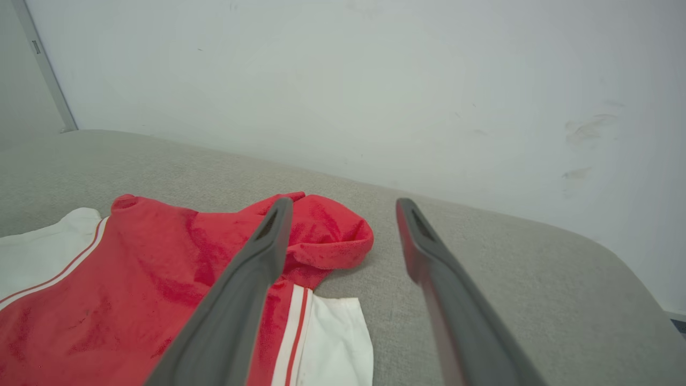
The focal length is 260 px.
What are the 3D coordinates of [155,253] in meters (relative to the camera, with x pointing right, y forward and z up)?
(-0.175, 0.241, -0.060)

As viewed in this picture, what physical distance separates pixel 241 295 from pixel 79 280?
28.1 cm

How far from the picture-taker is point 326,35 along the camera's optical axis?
0.528 metres

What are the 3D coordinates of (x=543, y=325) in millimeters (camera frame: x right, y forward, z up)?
(199, 248, -133)

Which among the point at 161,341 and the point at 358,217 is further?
the point at 358,217

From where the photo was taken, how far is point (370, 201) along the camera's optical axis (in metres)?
0.400

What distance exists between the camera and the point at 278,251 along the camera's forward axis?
0.087 metres

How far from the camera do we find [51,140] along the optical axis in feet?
1.685

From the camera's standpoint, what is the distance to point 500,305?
0.860ft

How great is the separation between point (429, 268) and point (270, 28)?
0.625m

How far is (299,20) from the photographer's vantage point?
20.79 inches

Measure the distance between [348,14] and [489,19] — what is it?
255 millimetres

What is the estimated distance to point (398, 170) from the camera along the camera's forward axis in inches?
24.81

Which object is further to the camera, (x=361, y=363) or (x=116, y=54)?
(x=116, y=54)

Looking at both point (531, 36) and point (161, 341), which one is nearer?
point (161, 341)

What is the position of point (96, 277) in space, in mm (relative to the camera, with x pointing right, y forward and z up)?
(-232, 237, -84)

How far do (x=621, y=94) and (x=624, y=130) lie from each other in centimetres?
6.9

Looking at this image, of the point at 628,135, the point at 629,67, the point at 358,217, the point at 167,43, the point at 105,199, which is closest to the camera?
the point at 358,217

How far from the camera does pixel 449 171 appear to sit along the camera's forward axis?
1.958ft

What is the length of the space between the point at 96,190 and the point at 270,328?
0.348 m

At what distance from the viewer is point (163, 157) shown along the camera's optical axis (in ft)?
1.538

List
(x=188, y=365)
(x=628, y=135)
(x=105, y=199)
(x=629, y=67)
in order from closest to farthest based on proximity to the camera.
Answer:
1. (x=188, y=365)
2. (x=105, y=199)
3. (x=629, y=67)
4. (x=628, y=135)

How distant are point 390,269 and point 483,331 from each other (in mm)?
230
